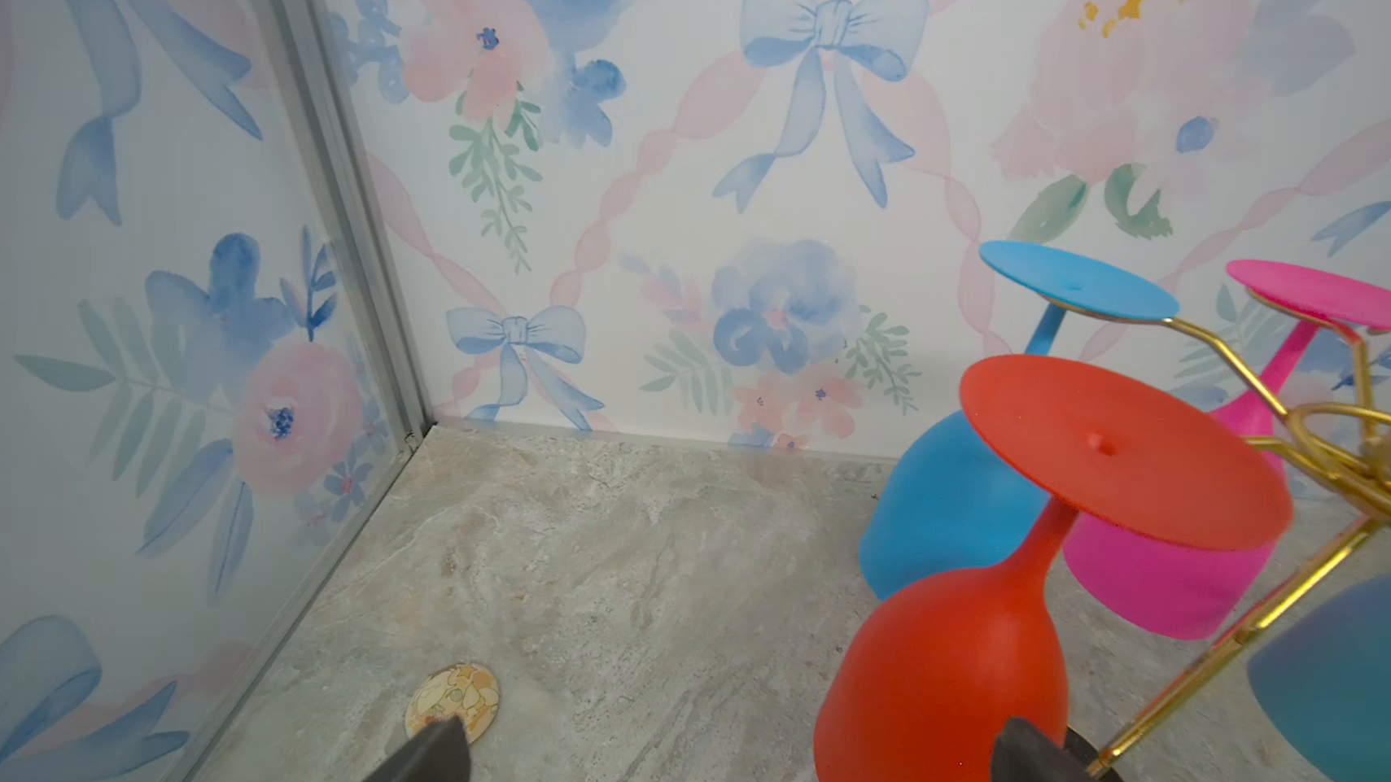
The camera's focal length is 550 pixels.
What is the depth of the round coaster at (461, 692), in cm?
36.9
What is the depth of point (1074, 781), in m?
0.08
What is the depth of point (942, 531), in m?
0.27
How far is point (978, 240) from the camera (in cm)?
51.7
